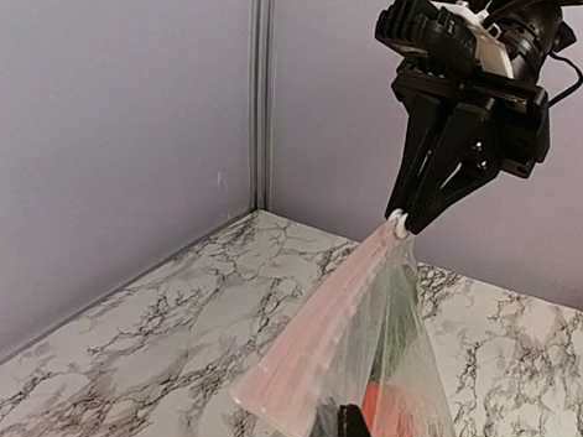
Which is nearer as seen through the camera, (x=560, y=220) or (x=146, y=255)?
(x=560, y=220)

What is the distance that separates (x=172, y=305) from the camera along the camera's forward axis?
0.58 m

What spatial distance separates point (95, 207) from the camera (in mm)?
568

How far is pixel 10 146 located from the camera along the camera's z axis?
0.43 metres

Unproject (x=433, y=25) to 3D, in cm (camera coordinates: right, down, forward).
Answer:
(5.9, -8.2, 15.7)

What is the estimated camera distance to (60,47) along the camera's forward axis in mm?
447

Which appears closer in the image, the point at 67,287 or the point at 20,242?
the point at 20,242

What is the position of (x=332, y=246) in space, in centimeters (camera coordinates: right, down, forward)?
(7.3, 5.1, 74.1)

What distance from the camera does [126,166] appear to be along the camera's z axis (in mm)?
597

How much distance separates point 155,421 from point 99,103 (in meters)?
0.41

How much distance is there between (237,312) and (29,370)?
302 millimetres

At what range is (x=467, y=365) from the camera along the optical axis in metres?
0.48

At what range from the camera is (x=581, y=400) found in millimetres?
399

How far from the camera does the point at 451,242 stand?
69.3 centimetres

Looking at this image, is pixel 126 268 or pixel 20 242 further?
pixel 126 268

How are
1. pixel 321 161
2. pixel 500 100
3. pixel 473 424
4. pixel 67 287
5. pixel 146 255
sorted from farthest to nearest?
1. pixel 321 161
2. pixel 146 255
3. pixel 67 287
4. pixel 473 424
5. pixel 500 100

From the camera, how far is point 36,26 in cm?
41.0

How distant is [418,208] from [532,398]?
0.36m

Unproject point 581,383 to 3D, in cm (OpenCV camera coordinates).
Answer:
(37.1, 22.1, 42.4)

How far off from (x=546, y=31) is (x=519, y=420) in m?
0.41

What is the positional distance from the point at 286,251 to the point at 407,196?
0.50 metres

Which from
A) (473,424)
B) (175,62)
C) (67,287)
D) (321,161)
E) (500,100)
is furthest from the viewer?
(321,161)

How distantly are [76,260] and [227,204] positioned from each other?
0.34 metres
